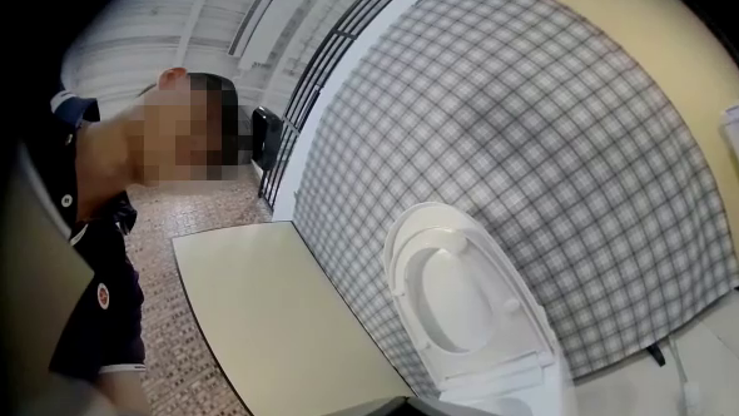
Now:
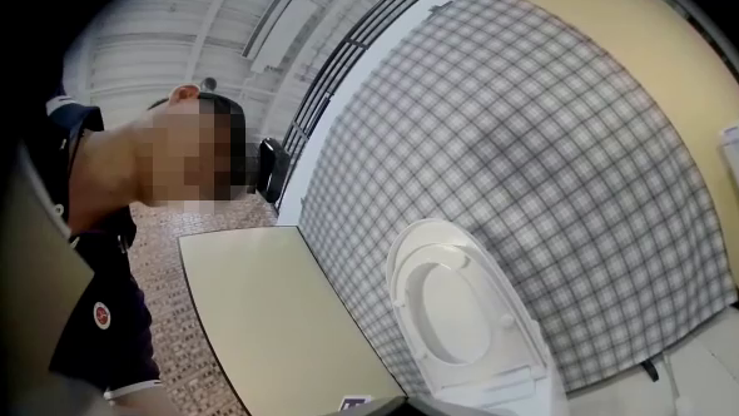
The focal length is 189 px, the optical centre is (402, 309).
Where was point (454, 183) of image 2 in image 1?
[450, 166]
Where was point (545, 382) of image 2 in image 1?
[553, 368]
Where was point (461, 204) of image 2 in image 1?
[459, 188]
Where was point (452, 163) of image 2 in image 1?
[448, 146]
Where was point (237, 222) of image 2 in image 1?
[231, 221]
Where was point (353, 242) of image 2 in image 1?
[349, 233]
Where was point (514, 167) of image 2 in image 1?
[512, 147]
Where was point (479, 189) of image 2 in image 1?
[477, 172]
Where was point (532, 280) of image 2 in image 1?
[536, 263]
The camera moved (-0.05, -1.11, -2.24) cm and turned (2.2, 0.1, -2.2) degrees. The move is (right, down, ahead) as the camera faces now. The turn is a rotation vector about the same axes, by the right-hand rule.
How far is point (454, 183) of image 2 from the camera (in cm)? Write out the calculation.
Same point in image 1: (450, 166)
Lens distortion: too large to triangulate
Depth ≈ 59.1 cm
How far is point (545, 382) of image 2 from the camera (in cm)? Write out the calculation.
Same point in image 1: (553, 368)
Lens distortion: too large to triangulate
Depth ≈ 37.9 cm
